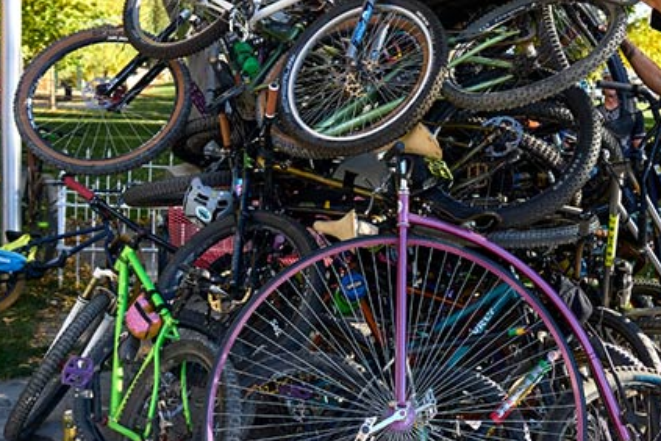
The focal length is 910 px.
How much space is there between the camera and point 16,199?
726 cm

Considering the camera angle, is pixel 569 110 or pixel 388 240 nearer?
pixel 388 240

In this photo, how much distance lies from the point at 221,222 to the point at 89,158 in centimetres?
110

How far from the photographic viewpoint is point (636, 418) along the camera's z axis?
12.3 feet

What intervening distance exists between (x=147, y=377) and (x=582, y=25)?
2735 millimetres

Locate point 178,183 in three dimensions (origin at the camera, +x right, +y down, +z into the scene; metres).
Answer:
(-0.80, -0.19, 4.95)

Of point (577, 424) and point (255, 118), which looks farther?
point (255, 118)

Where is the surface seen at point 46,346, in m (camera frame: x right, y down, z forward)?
(-1.92, 0.86, 6.40)

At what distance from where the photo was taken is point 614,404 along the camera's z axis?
10.9 ft

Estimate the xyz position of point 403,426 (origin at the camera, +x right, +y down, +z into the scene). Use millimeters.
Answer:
(267, 745, 3269)

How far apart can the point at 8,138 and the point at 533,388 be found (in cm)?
487

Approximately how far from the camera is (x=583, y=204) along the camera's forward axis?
14.4 ft

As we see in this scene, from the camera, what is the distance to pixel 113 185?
28.3 ft

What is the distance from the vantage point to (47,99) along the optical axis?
532 centimetres

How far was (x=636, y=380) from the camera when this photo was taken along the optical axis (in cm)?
356

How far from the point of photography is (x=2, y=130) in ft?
22.7

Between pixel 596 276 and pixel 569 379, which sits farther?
pixel 596 276

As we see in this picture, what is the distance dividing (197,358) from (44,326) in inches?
141

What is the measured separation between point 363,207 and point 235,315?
88 cm

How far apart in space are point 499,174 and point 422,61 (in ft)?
2.67

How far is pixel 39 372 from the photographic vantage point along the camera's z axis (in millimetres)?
4610
